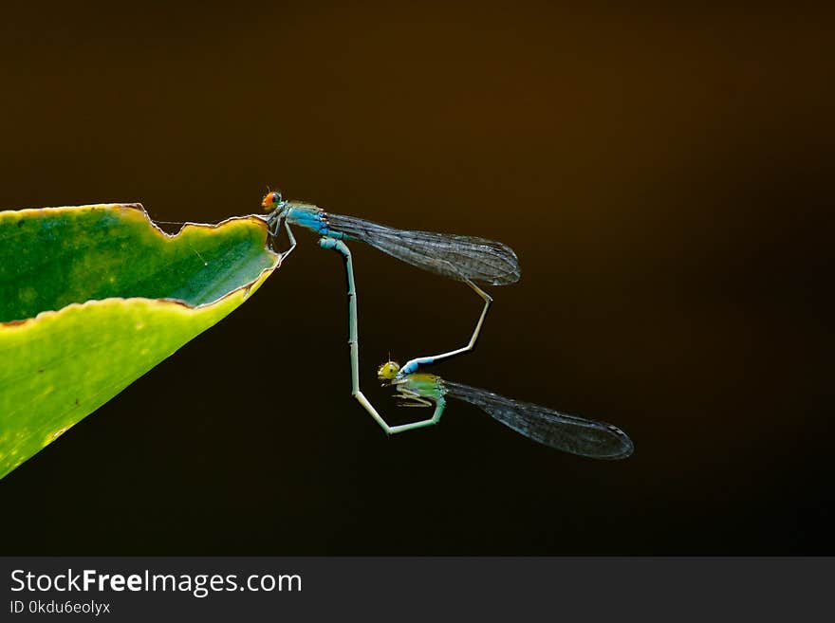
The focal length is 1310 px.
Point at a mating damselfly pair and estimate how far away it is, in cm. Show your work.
Position in the image: (454, 267)
Edges: (272, 191), (620, 458)
Apparent size = √((620 - 272)² + (458 - 191)²) = 439 px
Actual size ≈ 3.6 cm
Depth = focal length · actual size / apparent size = 1310 · 3.6 / 439 = 10.7 cm
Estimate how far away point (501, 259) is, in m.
0.108
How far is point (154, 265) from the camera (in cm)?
6.7
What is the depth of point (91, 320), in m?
0.059
